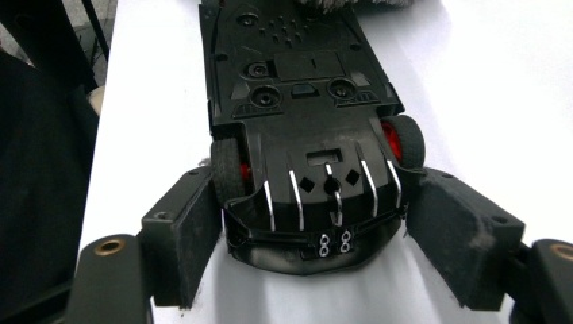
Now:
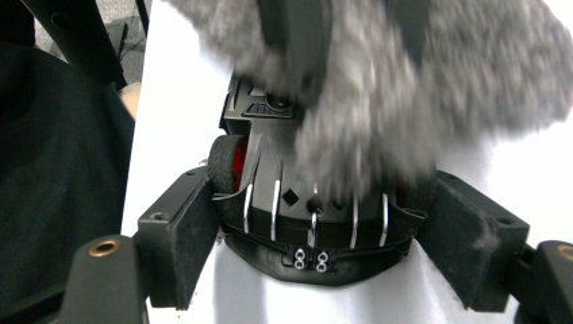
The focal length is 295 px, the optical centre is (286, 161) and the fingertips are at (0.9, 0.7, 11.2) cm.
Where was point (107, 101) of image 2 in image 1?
[74, 104]
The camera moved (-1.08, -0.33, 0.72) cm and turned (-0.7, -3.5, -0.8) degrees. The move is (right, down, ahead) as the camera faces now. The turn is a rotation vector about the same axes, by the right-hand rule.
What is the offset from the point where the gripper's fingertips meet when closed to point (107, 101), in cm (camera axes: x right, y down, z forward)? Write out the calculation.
In image 1: (74, 104)
Lens distortion: small
Without the rotation = (74, 104) rotated by (0.7, 3.5, 0.8) degrees = (101, 100)
Disparity in x = 101 - 107 = -6 px, too small to triangulate
Estimated depth ≈ 26.6 cm
Right of the camera ≈ -16.3 cm
Down from the camera ≈ -5.5 cm
From the fingertips = (right, down, depth) - fingertips = (-16.3, -5.5, 26.6) - (0.9, 0.7, 11.2) = (-17.2, -6.2, 15.4) cm
Would the fingertips close on that exact spot? no
